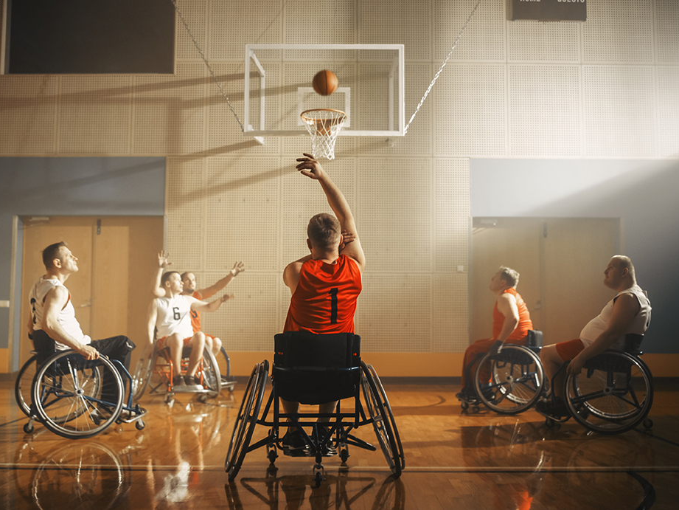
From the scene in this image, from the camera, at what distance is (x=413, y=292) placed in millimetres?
5666

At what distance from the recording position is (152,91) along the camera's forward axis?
5760 mm

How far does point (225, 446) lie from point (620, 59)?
5.82m

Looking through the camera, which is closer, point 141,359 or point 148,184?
point 141,359

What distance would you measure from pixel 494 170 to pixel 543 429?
3121mm

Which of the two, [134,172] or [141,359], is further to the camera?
[134,172]

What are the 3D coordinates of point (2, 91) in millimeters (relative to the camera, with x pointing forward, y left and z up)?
(5752, 3823, 1857)

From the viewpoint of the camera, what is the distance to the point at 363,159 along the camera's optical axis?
574 centimetres

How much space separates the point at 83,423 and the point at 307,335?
7.63 feet

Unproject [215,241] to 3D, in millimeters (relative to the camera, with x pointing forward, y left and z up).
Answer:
(5659, 1379, 148)

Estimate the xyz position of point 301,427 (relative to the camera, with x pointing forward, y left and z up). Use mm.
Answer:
(2393, 180, -811)

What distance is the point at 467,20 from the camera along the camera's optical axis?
584cm

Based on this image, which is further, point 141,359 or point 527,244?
point 527,244

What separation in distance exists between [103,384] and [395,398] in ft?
8.34

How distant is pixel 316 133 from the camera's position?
4881 mm

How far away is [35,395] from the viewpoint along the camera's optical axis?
3.10 m

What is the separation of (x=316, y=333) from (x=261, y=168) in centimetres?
368

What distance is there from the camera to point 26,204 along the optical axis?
568 cm

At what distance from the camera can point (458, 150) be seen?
5.77 m

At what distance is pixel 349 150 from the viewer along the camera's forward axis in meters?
5.74

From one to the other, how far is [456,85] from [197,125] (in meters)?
2.98
